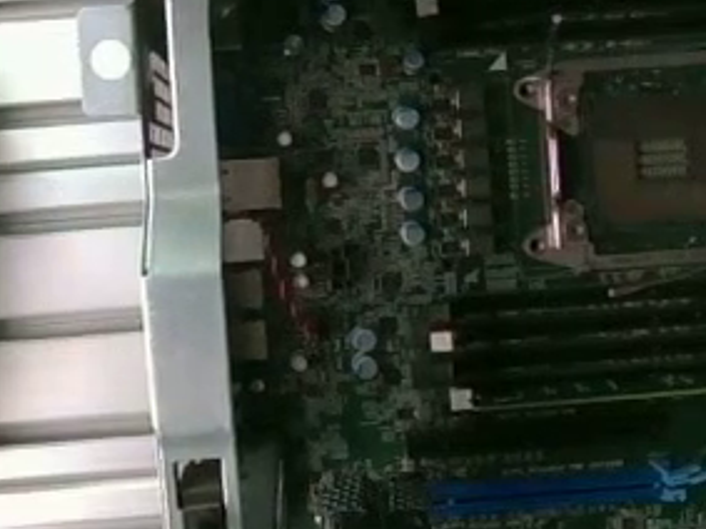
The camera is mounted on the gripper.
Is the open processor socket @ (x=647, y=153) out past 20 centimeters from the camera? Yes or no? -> yes
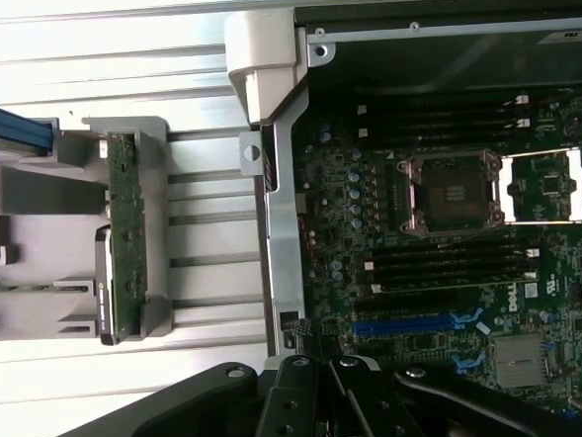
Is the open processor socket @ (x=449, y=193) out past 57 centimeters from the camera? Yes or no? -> no
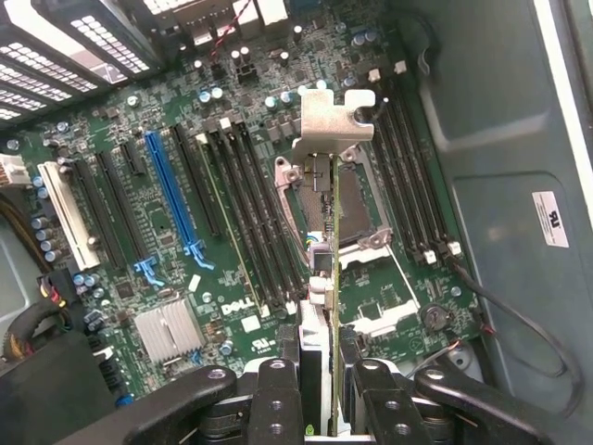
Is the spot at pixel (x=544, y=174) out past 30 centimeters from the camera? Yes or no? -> no
